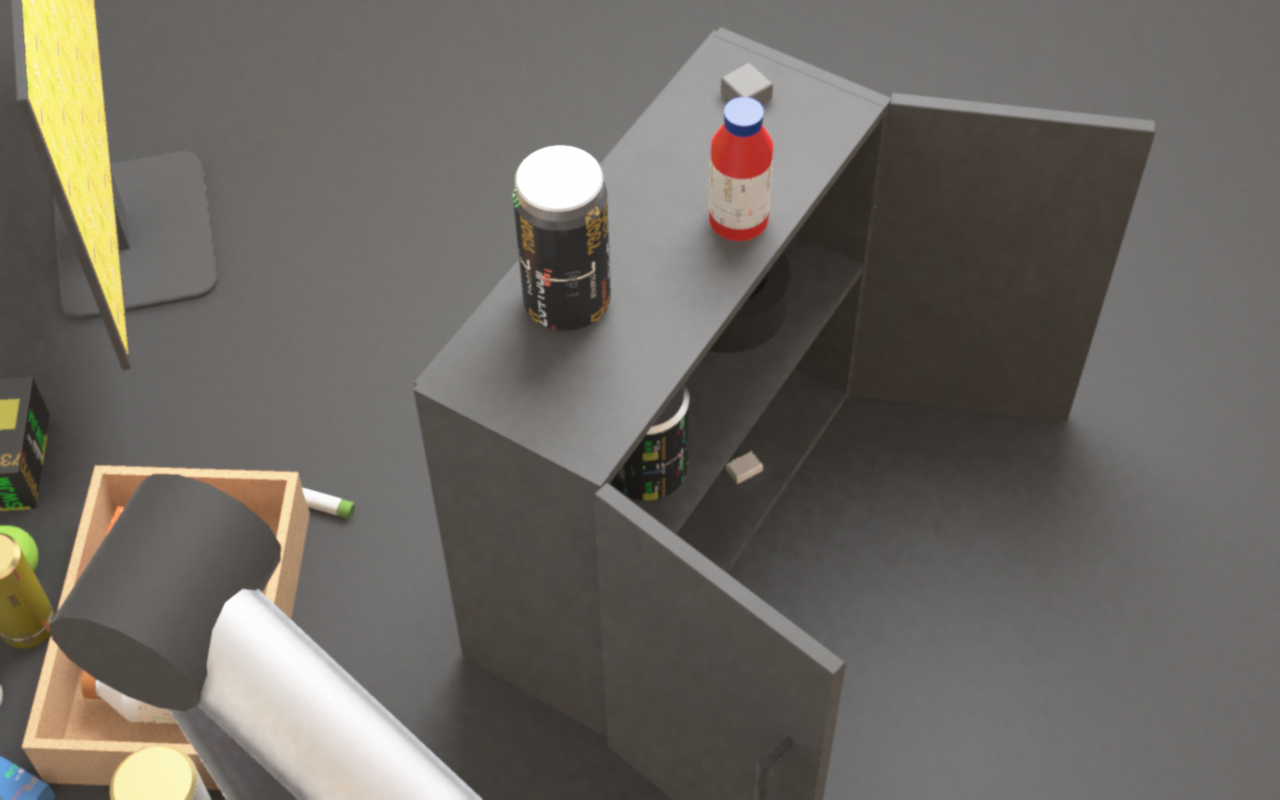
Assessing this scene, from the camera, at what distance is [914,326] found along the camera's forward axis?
185.5 cm

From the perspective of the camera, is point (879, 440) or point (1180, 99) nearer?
point (879, 440)

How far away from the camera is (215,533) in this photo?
1.166 meters

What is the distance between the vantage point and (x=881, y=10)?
2309 millimetres

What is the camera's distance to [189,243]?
208.7cm

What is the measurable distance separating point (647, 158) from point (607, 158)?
34 millimetres

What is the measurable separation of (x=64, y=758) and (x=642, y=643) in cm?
55.7

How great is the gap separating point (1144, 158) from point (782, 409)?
0.485 meters

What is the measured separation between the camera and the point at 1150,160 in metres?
2.158

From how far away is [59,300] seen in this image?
205.4cm

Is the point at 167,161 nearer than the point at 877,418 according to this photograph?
No

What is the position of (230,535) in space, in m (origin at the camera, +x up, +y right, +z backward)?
(-0.085, -0.256, -1.171)

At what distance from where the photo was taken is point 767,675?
4.511 ft

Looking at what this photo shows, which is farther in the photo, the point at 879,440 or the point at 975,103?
the point at 879,440

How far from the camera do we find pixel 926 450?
6.321ft

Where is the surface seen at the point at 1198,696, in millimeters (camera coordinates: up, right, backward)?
(-279, 525, -1761)

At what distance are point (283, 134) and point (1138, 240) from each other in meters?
0.988
